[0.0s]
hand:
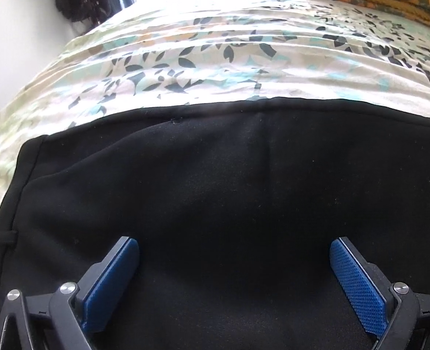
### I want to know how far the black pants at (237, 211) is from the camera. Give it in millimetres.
112 millimeters from the camera.

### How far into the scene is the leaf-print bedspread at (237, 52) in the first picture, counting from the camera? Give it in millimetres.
Approximately 228 millimeters.

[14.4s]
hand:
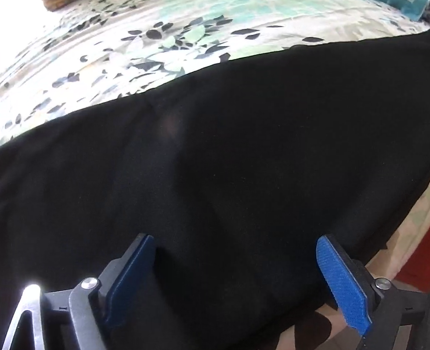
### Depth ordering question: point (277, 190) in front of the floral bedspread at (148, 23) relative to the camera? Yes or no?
Yes.

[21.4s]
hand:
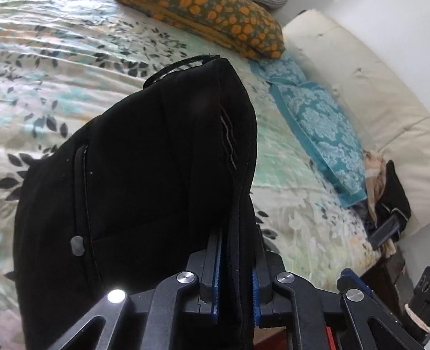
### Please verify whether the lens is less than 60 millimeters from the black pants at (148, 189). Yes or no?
No.

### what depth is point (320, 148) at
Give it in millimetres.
About 807 millimeters.

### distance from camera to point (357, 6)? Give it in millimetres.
Roughly 1121 millimeters.

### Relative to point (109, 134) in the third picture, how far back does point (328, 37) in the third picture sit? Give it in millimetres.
Point (328, 37) in the third picture is farther by 989 millimeters.

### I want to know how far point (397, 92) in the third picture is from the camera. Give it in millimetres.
The depth is 805 millimeters.

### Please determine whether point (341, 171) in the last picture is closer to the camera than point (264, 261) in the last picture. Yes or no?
No.

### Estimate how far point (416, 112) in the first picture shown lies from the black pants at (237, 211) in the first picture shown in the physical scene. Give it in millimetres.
That's roughly 202 millimeters.

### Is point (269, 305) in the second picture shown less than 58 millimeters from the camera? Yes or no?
No.

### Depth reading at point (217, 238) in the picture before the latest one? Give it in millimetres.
The depth is 116 millimeters.

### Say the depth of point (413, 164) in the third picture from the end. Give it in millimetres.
Roughly 109 millimeters.

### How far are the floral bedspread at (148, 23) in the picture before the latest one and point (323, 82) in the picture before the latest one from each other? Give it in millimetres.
Around 310 millimeters.

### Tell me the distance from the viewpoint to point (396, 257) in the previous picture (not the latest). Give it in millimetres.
Close to 117 millimeters.

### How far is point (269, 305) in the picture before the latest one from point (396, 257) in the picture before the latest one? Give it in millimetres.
105 millimeters

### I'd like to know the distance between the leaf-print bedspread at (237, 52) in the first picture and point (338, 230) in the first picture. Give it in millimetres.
The distance is about 213 millimeters.

